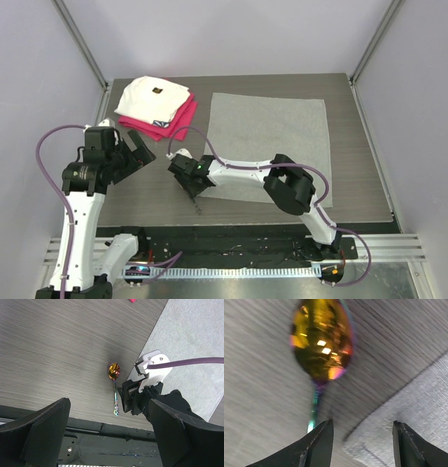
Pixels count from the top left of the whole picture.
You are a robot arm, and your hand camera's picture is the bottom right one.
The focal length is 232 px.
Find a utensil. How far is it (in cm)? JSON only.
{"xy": [321, 335], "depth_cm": 10.8}
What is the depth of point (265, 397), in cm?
14.4
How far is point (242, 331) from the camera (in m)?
0.127
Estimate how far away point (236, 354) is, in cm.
13.3
